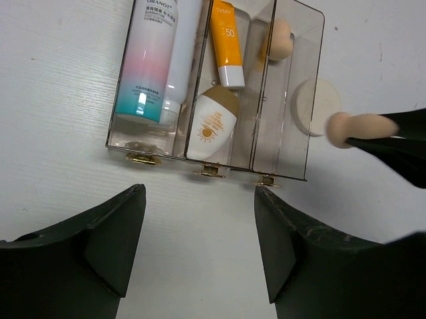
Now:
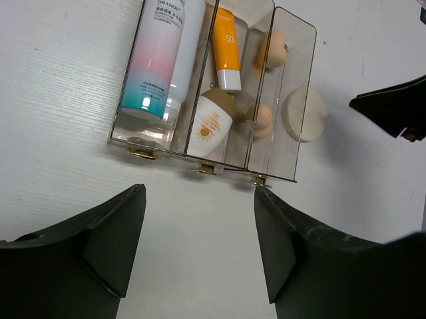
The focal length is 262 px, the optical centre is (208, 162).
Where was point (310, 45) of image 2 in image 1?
[318, 33]
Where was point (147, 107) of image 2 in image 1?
[142, 111]
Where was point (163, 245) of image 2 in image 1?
[170, 249]
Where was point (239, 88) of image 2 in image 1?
[242, 84]
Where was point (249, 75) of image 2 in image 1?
[253, 69]
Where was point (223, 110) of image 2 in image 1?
[226, 108]
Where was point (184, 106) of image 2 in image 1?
[184, 107]
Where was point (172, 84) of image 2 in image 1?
[169, 85]
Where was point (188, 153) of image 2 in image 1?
[188, 156]
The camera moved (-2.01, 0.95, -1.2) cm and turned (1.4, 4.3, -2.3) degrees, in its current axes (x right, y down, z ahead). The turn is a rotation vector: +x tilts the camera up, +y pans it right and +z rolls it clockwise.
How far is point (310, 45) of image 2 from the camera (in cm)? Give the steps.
In image 1: (318, 33)
Lens distortion: small
Corrected for the turn = (318, 33) rotated by (-1.4, -4.3, 2.3) degrees = (299, 48)
Shift in x = 299 − 310 = -11 px
Pixels from centre = 299 − 208 = 91 px
Depth = (focal length × move right − pixels from centre × move ahead) ÷ shift = (262 × (-2.01) − 91 × (-1.2)) ÷ (-11) = (-526.62 − (-109.2)) ÷ (-11) = -417.42 ÷ (-11) = 37.9 cm
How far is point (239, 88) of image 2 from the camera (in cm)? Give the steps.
In image 1: (242, 84)
Lens distortion: small
Corrected for the turn = (242, 84) rotated by (-1.4, -4.3, 2.3) degrees = (225, 92)
Shift in x = 225 − 239 = -14 px
Pixels from centre = 225 − 208 = 17 px
Depth = (focal length × move right − pixels from centre × move ahead) ÷ shift = (262 × (-2.01) − 17 × (-1.2)) ÷ (-14) = (-526.62 − (-20.4)) ÷ (-14) = -506.22 ÷ (-14) = 36.2 cm
